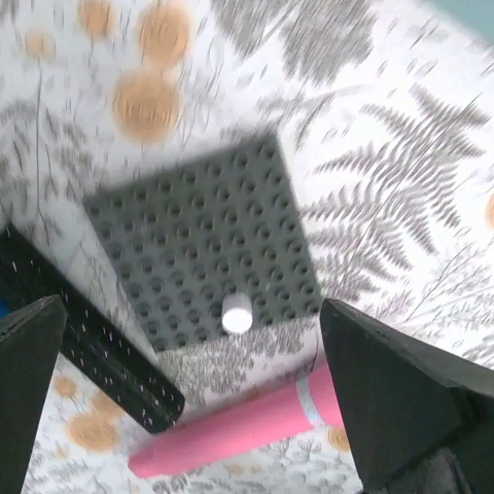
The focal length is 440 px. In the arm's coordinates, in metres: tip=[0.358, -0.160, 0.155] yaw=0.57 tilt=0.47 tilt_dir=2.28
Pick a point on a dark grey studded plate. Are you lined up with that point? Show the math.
Dark grey studded plate: at (198, 225)
Spot straight below the gripper: (207, 194)
Gap right in the picture ≈ -0.005 m
Gap up in the picture ≈ -0.021 m
Picture right, in the arm's axes = (cos(yaw), sin(yaw)) = (cos(0.57), sin(0.57)) = (0.842, 0.540)
Picture up, in the arm's axes = (-sin(yaw), cos(yaw)) = (-0.540, 0.842)
Move = gap right * picture right + gap up * picture up = -0.005 * (0.842, 0.540) + (-0.021) * (-0.540, 0.842) = (0.007, -0.020) m
Goal = tip + move = (0.358, -0.160) + (0.007, -0.020) = (0.365, -0.180) m
Distance to move = sqrt(0.007^2 + (-0.020)^2) = 0.021 m
Lined up (within 0.02 m)? 0.021 >= 0.02, so no
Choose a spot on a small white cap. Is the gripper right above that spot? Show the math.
Small white cap: at (237, 314)
Spot straight below the gripper: (207, 194)
Gap right in the picture ≈ 0.022 m
Gap up in the picture ≈ -0.076 m
Picture right, in the arm's axes = (cos(yaw), sin(yaw)) = (cos(0.57), sin(0.57)) = (0.842, 0.540)
Picture up, in the arm's axes = (-sin(yaw), cos(yaw)) = (-0.540, 0.842)
Move = gap right * picture right + gap up * picture up = 0.022 * (0.842, 0.540) + (-0.076) * (-0.540, 0.842) = (0.060, -0.052) m
Goal = tip + move = (0.358, -0.160) + (0.060, -0.052) = (0.418, -0.212) m
Distance to move = sqrt(0.060^2 + (-0.052)^2) = 0.079 m
Lined up (within 0.02 m)? 0.079 >= 0.02, so no
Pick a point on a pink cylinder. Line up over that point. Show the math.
Pink cylinder: at (301, 407)
Spot straight below the gripper: (207, 194)
Gap right in the picture ≈ 0.069 m
Gap up in the picture ≈ -0.148 m
Picture right, in the arm's axes = (cos(yaw), sin(yaw)) = (cos(0.57), sin(0.57)) = (0.842, 0.540)
Picture up, in the arm's axes = (-sin(yaw), cos(yaw)) = (-0.540, 0.842)
Move = gap right * picture right + gap up * picture up = 0.069 * (0.842, 0.540) + (-0.148) * (-0.540, 0.842) = (0.138, -0.087) m
Goal = tip + move = (0.358, -0.160) + (0.138, -0.087) = (0.496, -0.247) m
Distance to move = sqrt(0.138^2 + (-0.087)^2) = 0.163 m
Lined up already (within 0.02 m)? 0.163 >= 0.02, so no
